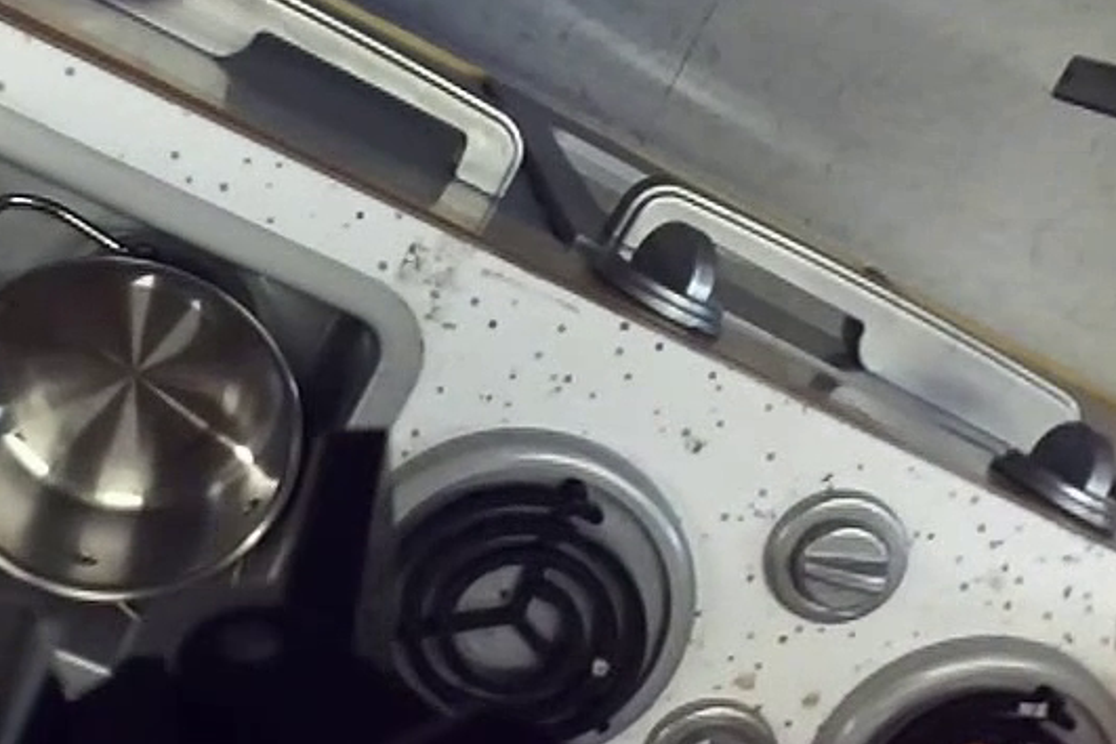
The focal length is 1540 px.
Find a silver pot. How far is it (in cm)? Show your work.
Pixel: (112, 429)
Endpoints: (113, 253), (113, 600)
Span in the image = 600 - 253 = 347 px
Physical span: about 12.5 cm
Distance from the camera = focal length * physical span / span in the image = 1540 * 12.5 / 347 = 55.5 cm
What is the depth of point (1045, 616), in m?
0.60
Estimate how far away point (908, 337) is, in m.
0.72
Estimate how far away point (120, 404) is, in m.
0.55
